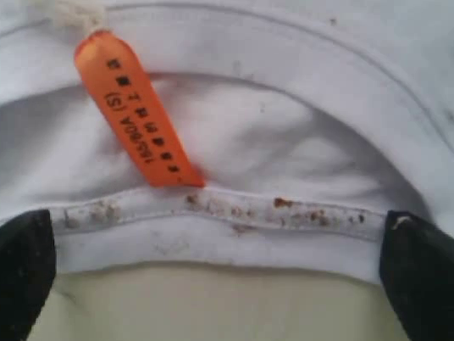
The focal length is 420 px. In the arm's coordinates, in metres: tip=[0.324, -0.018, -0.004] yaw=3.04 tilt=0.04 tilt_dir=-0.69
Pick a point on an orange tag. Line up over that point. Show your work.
Orange tag: pixel (137, 114)
Where the gripper would land: (222, 225)
Offset right in the image: about -0.022 m
Offset up in the image: about 0.038 m
Image right, in the arm's axes = (cos(yaw), sin(yaw)) = (cos(3.04), sin(3.04)) = (-0.995, 0.101)
Image up, in the arm's axes = (-sin(yaw), cos(yaw)) = (-0.101, -0.995)
Move = offset right * image right + offset up * image up = -0.022 * (-0.995, 0.101) + 0.038 * (-0.101, -0.995) = (0.018, -0.040) m
Goal = tip + move = (0.324, -0.018) + (0.018, -0.040) = (0.342, -0.058) m
Distance to move = sqrt(0.018^2 + (-0.040)^2) = 0.044 m
Already lined up (within 0.02 m)? 0.044 >= 0.02, so no
